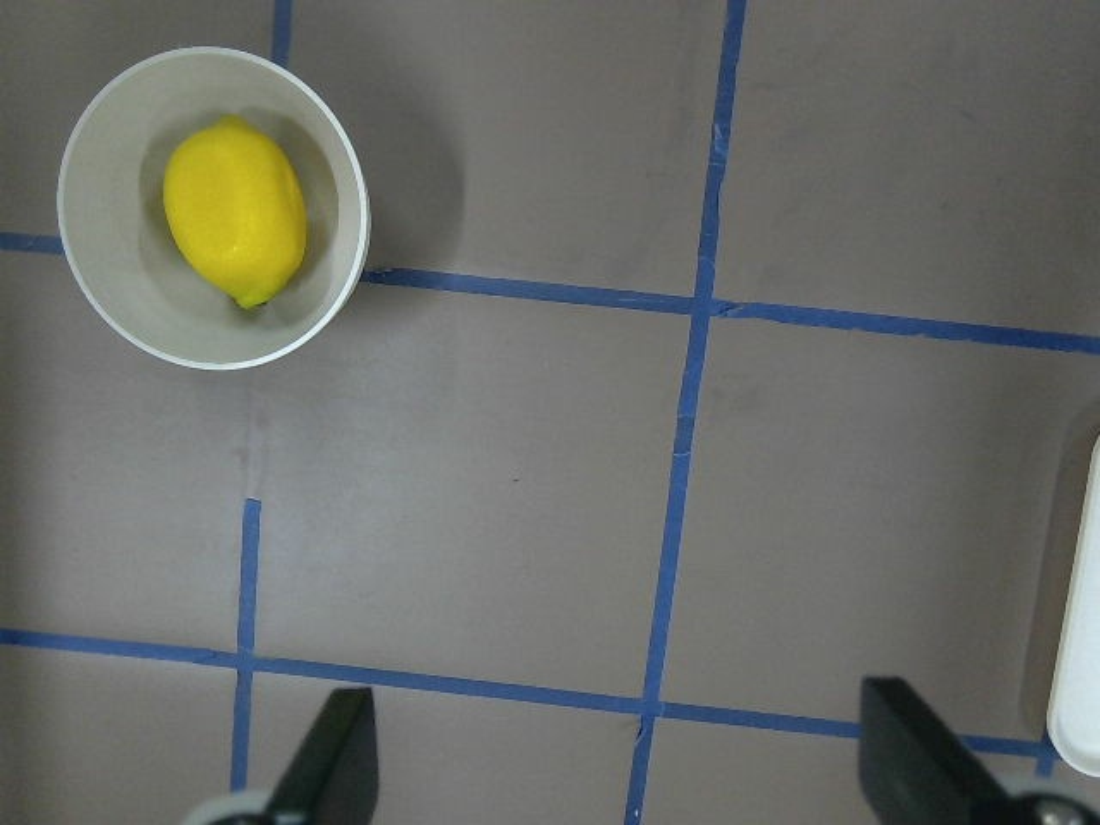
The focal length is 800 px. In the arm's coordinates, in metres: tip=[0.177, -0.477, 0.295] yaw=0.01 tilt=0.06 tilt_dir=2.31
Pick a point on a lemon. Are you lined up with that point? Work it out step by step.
Lemon: at (236, 212)
Where the gripper would land: (596, 476)
Offset right in the image ≈ -0.176 m
Offset up in the image ≈ 0.144 m
Image right, in the arm's axes = (cos(yaw), sin(yaw)) = (cos(0.01), sin(0.01)) = (1.000, 0.010)
Image up, in the arm's axes = (-sin(yaw), cos(yaw)) = (-0.010, 1.000)
Move = offset right × image right + offset up × image up = -0.176 × (1.000, 0.010) + 0.144 × (-0.010, 1.000) = (-0.177, 0.142) m
Target = tip + move = (0.177, -0.477) + (-0.177, 0.142) = (0.000, -0.335) m
Distance to move = √((-0.177)² + 0.142²) = 0.227 m
Lined up (within 0.02 m)? 0.227 ≥ 0.02, so no
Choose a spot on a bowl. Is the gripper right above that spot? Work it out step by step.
Bowl: at (121, 277)
Where the gripper would land: (596, 476)
Offset right in the image ≈ -0.243 m
Offset up in the image ≈ 0.114 m
Image right, in the arm's axes = (cos(yaw), sin(yaw)) = (cos(0.01), sin(0.01)) = (1.000, 0.010)
Image up, in the arm's axes = (-sin(yaw), cos(yaw)) = (-0.010, 1.000)
Move = offset right × image right + offset up × image up = -0.243 × (1.000, 0.010) + 0.114 × (-0.010, 1.000) = (-0.244, 0.112) m
Target = tip + move = (0.177, -0.477) + (-0.244, 0.112) = (-0.067, -0.365) m
Distance to move = √((-0.244)² + 0.112²) = 0.268 m
Lined up (within 0.02 m)? 0.268 ≥ 0.02, so no
